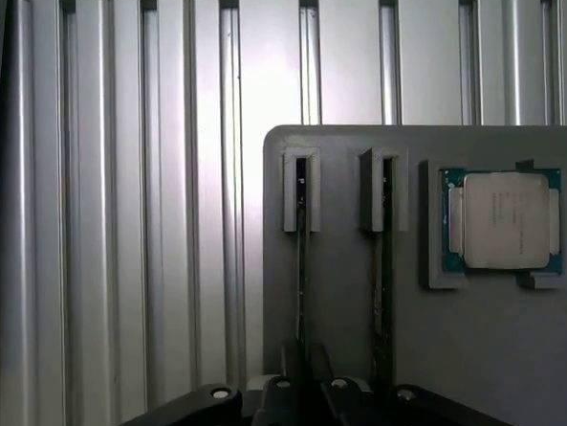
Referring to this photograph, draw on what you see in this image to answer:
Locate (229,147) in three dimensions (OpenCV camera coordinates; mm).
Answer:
(-27, -32, 185)

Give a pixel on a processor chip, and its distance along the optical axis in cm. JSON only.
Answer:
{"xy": [504, 220], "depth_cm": 16.5}

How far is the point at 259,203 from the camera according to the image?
7.20 inches

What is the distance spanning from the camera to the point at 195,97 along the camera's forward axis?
0.609 feet

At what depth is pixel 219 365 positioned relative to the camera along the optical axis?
0.600 feet

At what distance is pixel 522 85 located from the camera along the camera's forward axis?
188 millimetres

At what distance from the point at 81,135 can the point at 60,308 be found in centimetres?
8.6

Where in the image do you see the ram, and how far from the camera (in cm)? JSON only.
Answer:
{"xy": [300, 266], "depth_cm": 17.1}

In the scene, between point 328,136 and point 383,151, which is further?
point 328,136

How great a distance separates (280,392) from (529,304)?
138 mm

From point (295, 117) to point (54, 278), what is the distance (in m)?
0.14

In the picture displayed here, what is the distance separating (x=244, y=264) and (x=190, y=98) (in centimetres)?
8.7

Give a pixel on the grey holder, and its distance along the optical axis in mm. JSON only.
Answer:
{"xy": [341, 342], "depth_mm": 175}

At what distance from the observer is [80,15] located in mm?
183

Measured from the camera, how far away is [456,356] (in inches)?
6.98

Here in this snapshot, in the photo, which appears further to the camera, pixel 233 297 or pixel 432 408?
pixel 233 297

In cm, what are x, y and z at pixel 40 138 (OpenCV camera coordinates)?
(-12.1, -3.7, 18.2)

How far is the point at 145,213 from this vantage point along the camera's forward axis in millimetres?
184

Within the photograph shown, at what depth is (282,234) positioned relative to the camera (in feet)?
0.58
